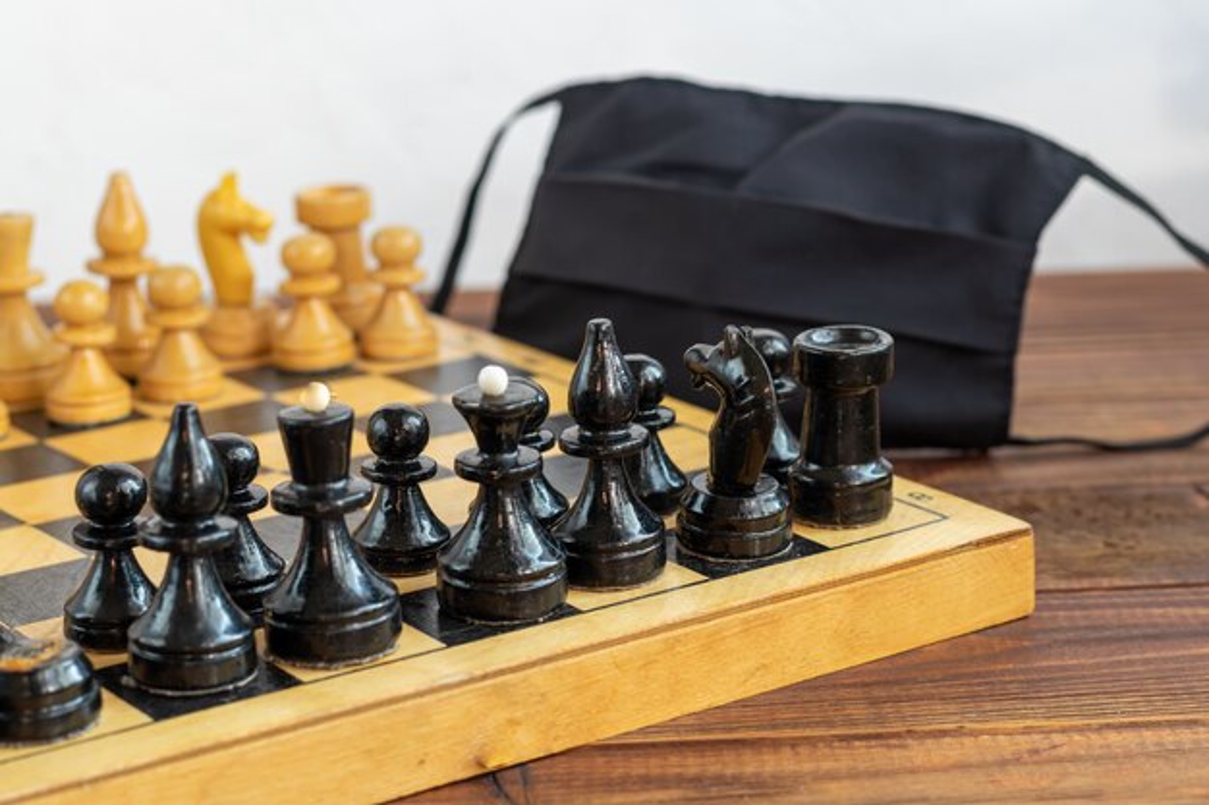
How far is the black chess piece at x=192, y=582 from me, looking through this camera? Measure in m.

0.702

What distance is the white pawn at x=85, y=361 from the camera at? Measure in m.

0.954

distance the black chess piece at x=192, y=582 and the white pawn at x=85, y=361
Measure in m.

0.267

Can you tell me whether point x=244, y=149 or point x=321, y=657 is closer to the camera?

point x=321, y=657

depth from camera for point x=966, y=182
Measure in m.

0.963

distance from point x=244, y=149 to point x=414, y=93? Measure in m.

0.082

